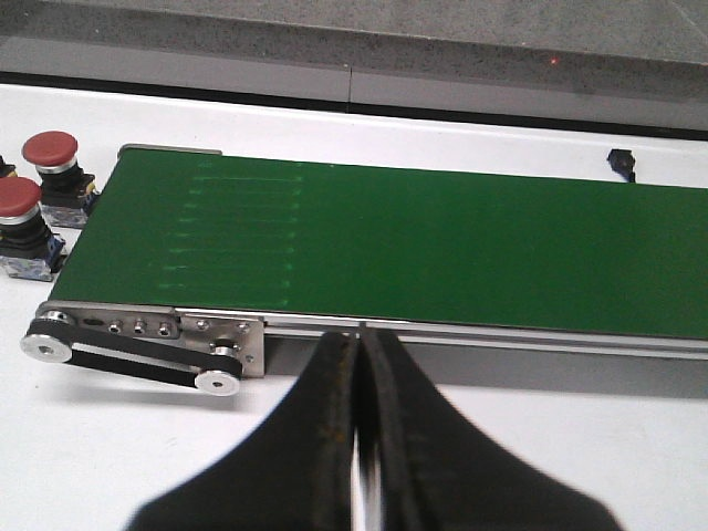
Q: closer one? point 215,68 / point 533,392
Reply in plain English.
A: In the depth comparison of point 215,68 and point 533,392, the closer one is point 533,392.
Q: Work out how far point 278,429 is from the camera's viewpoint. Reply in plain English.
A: Along the camera's viewing axis, point 278,429 is 0.076 meters out.
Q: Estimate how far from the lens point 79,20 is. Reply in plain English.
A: The distance between the lens and point 79,20 is 0.536 meters.
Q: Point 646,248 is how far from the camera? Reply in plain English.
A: Point 646,248 lies at roughly 0.392 meters from the camera.
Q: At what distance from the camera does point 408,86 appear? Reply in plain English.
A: Point 408,86 has a depth from the camera of 0.585 meters.
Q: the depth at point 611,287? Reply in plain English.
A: Point 611,287 appears at a camera distance of 0.362 meters.
